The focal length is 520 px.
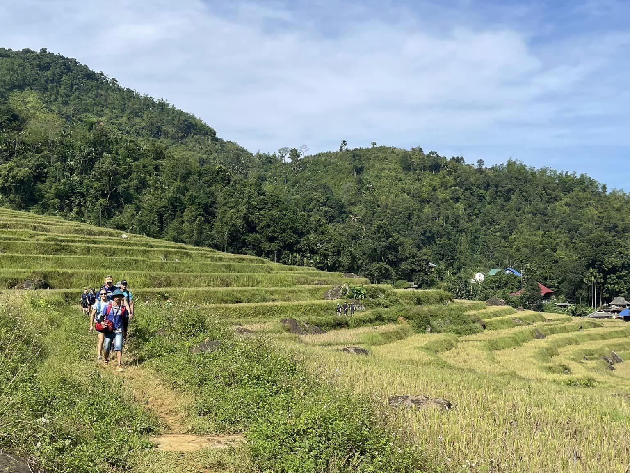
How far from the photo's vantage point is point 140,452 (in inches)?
217

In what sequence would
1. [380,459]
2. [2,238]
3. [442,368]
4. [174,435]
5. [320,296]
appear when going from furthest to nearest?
[320,296], [2,238], [442,368], [174,435], [380,459]

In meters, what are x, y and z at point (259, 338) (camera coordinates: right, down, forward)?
(-1.27, 2.31, 11.76)

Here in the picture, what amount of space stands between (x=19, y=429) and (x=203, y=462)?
191 cm

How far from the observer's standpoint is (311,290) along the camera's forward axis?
33986 mm

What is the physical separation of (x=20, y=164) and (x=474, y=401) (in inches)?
2701

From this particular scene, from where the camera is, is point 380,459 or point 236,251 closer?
point 380,459

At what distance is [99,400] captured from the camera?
21.5 feet

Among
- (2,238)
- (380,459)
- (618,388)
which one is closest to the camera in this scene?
(380,459)

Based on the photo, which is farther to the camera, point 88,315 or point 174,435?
point 88,315

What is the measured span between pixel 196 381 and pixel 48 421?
371cm

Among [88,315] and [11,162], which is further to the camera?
[11,162]

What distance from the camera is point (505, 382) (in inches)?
481

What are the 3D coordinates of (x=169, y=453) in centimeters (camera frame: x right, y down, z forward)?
(-164, 244, 576)

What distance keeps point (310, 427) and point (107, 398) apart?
2899mm

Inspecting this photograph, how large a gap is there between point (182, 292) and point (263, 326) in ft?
14.2

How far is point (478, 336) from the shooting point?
99.6 feet

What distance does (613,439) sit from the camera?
22.5 feet

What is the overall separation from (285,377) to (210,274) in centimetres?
2252

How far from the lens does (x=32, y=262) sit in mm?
24161

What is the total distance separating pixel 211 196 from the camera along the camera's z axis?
6963 cm

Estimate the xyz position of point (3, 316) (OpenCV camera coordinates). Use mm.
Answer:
(-6288, 1617, 10205)

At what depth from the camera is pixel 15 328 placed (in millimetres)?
9558
